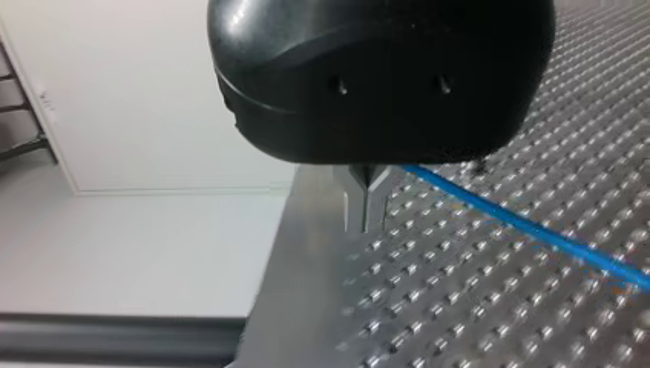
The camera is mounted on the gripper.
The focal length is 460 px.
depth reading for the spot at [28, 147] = 1.74 m.
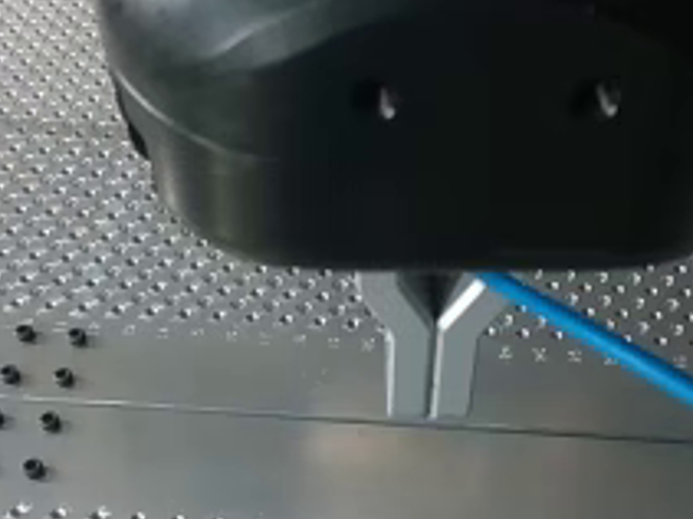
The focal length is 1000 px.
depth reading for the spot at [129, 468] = 0.51 m.
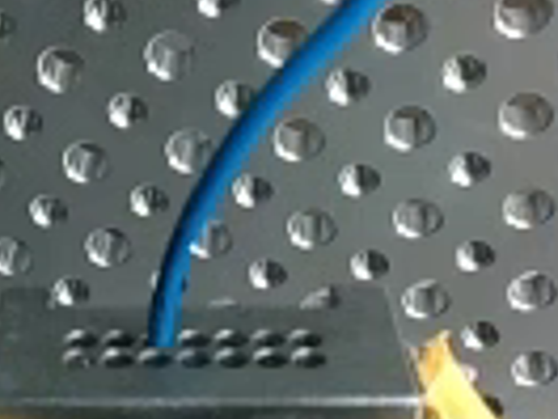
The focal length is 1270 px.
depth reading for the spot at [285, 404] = 0.11 m.
